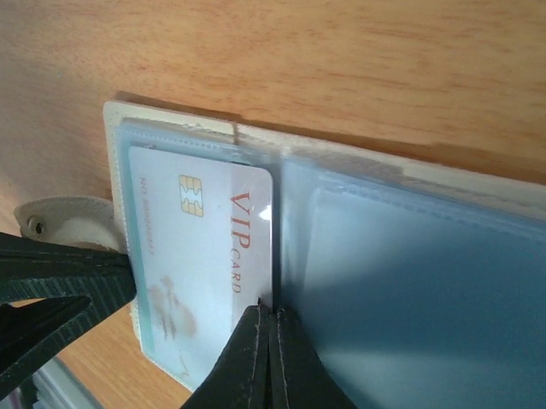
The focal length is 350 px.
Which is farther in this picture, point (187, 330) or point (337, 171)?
point (187, 330)

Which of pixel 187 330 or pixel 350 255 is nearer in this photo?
pixel 350 255

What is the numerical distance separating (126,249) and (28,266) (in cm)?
3.2

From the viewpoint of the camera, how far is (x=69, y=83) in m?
0.135

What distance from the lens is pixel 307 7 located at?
71mm

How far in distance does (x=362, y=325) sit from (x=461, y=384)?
2.2cm

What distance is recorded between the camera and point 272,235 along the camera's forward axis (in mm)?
87

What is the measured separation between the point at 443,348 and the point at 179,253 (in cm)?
7.6

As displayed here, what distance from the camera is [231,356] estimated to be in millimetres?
66

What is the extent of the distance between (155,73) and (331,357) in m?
0.094

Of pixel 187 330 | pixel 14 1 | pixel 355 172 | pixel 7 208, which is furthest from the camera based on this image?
pixel 7 208

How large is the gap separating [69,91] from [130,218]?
0.061 meters

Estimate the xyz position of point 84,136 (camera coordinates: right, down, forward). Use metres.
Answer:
(-0.076, -0.028, 0.139)

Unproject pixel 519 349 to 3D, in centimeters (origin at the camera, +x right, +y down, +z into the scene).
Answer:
(4.4, 2.6, 6.4)

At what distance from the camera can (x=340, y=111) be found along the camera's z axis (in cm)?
7.3

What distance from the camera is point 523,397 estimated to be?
0.066 meters

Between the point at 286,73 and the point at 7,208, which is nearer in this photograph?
the point at 286,73

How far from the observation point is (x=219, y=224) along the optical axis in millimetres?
96

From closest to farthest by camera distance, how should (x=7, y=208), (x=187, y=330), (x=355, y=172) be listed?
(x=355, y=172)
(x=187, y=330)
(x=7, y=208)

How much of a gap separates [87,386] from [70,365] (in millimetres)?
21

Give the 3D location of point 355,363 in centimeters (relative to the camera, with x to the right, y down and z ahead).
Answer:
(2.0, 3.9, 8.6)

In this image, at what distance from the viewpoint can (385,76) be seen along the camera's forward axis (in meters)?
0.066

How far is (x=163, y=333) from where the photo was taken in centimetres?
13.0
